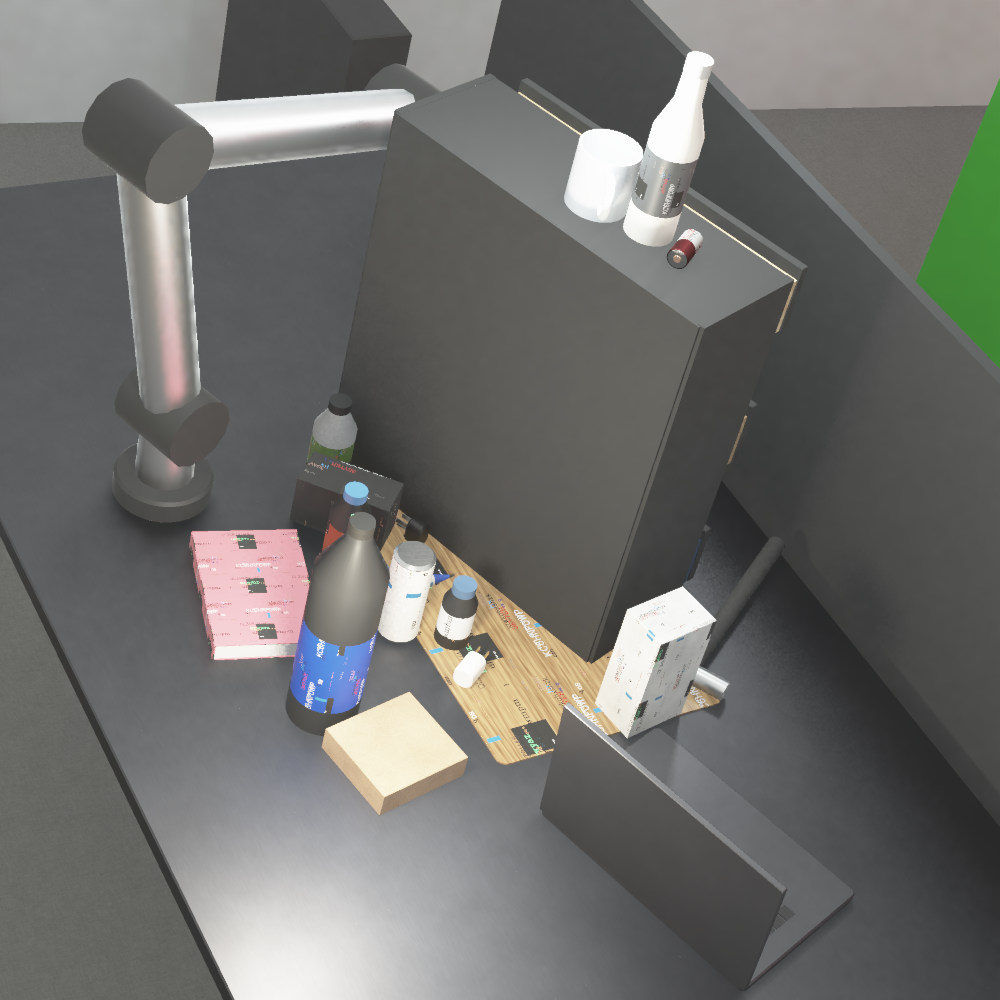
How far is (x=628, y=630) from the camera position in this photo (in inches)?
100.18

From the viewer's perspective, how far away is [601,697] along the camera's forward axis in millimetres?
2629

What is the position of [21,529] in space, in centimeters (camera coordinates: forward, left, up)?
(266.9, 60.3, -3.7)

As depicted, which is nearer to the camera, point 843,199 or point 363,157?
point 363,157

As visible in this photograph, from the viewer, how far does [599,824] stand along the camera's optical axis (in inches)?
94.96

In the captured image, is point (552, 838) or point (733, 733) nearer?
point (552, 838)

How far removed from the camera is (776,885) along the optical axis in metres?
2.220

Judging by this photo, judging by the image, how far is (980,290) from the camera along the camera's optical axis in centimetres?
488.7

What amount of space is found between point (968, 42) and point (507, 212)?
11.937 ft

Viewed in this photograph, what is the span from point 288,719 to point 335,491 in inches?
13.38

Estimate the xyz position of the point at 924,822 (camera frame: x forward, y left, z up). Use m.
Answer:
(2.613, -0.523, -0.398)

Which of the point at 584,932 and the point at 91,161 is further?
the point at 91,161

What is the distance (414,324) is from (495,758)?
555 millimetres

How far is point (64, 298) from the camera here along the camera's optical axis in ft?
9.931

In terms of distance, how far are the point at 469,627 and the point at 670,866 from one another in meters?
0.450

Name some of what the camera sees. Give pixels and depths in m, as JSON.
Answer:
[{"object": "bottle", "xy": [338, 629], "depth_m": 2.398}]

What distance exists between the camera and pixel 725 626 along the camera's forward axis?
2.766 metres

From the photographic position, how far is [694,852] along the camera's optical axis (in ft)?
7.542
